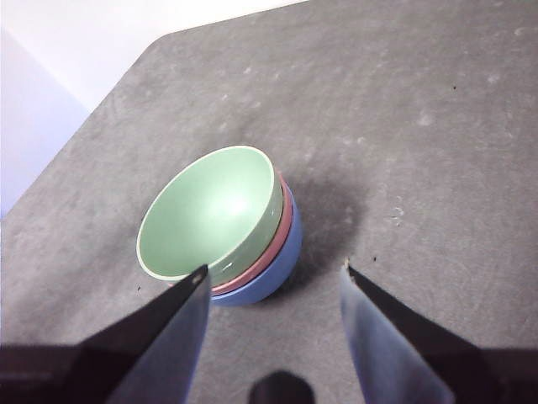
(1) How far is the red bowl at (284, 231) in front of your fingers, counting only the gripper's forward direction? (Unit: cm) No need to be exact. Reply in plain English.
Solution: 19 centimeters.
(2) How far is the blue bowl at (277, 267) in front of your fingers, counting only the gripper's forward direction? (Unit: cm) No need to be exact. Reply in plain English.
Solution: 18 centimeters.
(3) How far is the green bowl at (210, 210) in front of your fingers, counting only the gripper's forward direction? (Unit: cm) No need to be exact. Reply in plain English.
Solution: 28 centimeters.
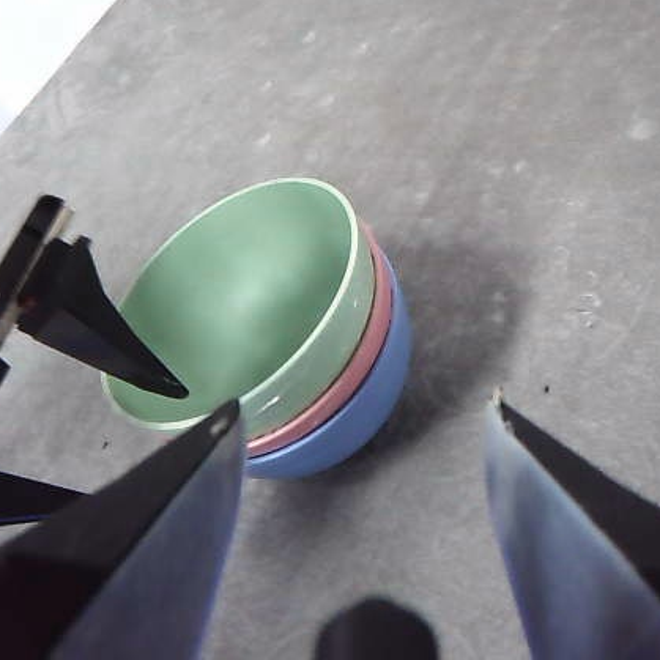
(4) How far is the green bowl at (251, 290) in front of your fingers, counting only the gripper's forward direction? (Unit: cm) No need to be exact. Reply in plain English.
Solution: 27 centimeters.
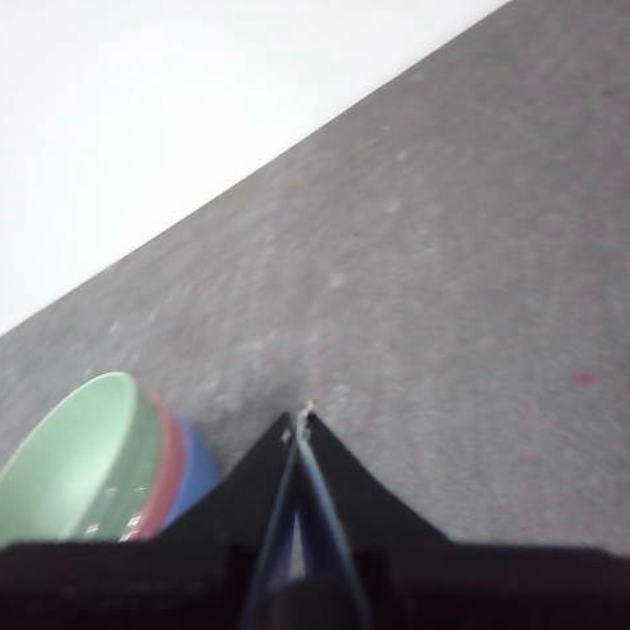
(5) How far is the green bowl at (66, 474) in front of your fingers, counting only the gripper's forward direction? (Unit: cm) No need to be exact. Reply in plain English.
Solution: 24 centimeters.
